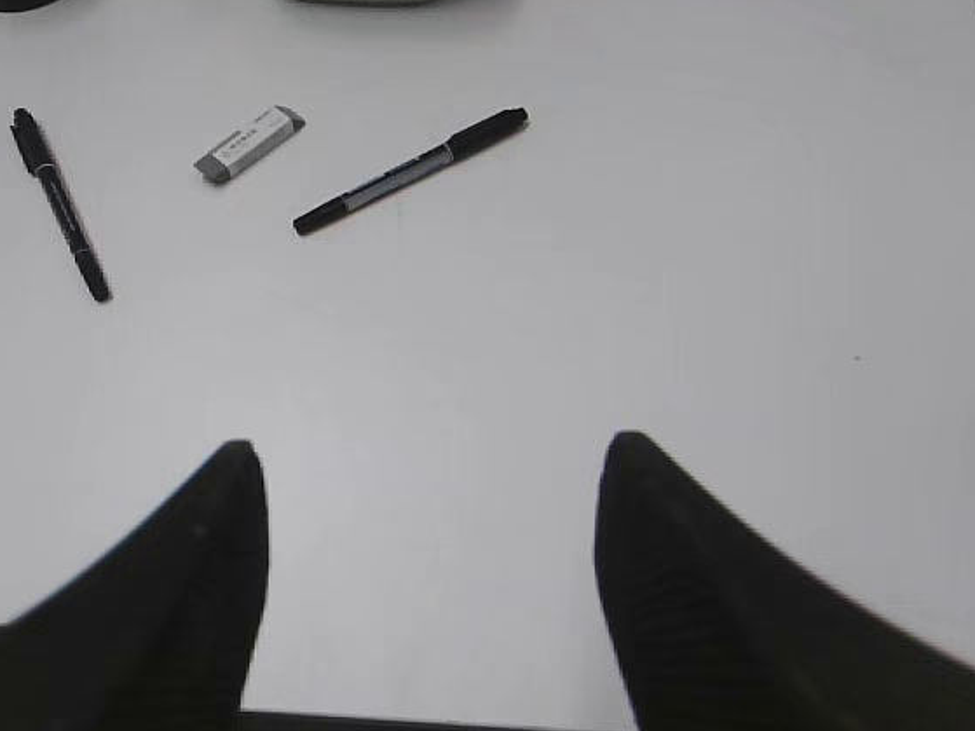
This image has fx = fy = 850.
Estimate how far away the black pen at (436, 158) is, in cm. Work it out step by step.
Physical size ≈ 13.7 cm
Endpoints: (295, 229), (526, 113)
Size in the image = √((526 - 295)² + (229 - 113)²) = 258 px
Depth = focal length · physical size / size in the image = 850 · 13.7 / 258 = 45.1 cm
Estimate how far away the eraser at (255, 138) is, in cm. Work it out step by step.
Physical size ≈ 6.0 cm
Endpoints: (204, 176), (293, 112)
Size in the image = √((293 - 204)² + (176 - 112)²) = 110 px
Depth = focal length · physical size / size in the image = 850 · 6.0 / 110 = 46.4 cm
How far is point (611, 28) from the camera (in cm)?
49.7
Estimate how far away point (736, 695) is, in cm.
7.4
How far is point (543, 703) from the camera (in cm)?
31.0
